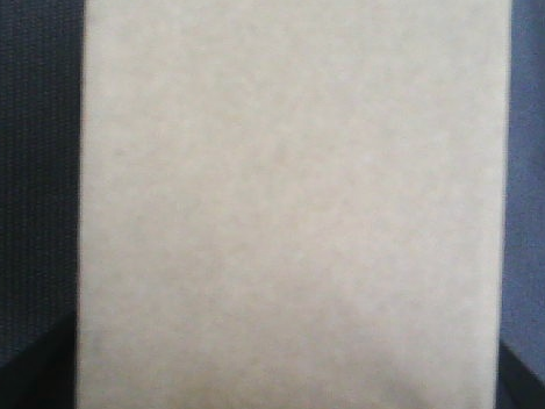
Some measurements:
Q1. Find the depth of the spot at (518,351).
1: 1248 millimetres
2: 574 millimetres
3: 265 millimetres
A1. 3

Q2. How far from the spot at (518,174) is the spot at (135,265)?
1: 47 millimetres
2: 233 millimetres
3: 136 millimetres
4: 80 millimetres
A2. 2

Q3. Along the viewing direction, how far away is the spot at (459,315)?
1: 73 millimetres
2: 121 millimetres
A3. 1

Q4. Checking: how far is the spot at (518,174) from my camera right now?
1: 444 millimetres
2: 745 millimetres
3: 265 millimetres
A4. 3

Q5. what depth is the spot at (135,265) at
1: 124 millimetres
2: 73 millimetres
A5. 2

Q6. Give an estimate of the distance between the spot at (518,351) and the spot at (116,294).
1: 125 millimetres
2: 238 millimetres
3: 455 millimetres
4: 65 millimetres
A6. 2

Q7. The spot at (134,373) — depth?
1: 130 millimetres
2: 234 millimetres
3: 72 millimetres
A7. 3

